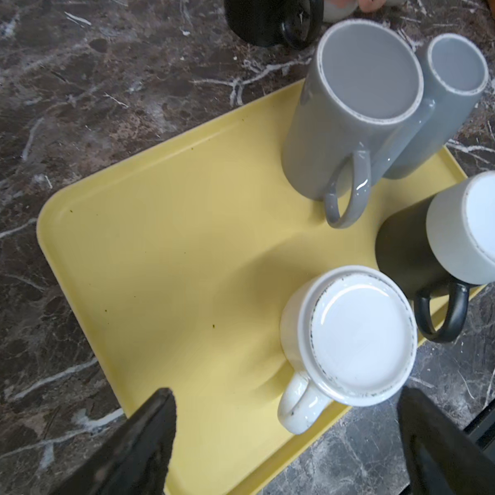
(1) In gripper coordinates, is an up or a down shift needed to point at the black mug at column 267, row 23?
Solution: up
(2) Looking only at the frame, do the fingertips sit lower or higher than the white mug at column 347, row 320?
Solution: Lower
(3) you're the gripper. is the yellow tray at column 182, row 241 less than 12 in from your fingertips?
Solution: Yes
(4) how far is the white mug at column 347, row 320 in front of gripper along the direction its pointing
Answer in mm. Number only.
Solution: 75
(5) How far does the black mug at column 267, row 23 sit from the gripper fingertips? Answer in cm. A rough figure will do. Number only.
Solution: 33
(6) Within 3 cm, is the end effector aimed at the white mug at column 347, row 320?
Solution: No
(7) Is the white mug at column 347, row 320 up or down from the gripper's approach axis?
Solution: down
